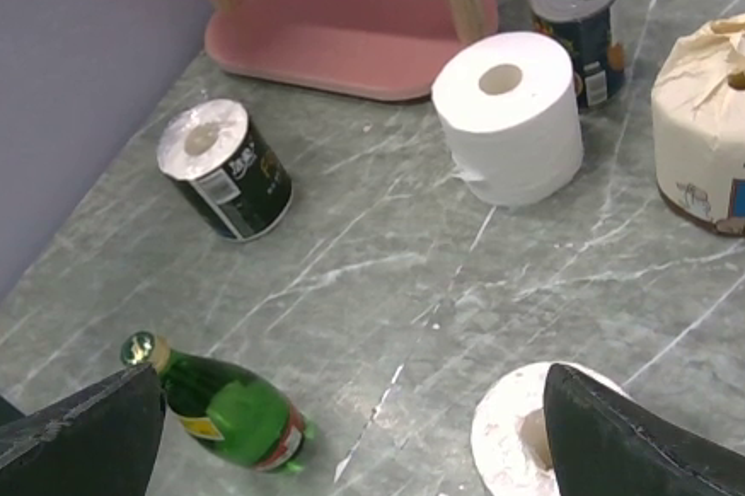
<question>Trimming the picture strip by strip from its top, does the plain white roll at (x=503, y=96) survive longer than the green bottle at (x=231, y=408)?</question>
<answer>no</answer>
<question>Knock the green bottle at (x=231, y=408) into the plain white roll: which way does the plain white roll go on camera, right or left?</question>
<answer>right</answer>
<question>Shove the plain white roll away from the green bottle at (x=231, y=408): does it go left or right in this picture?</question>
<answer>right</answer>
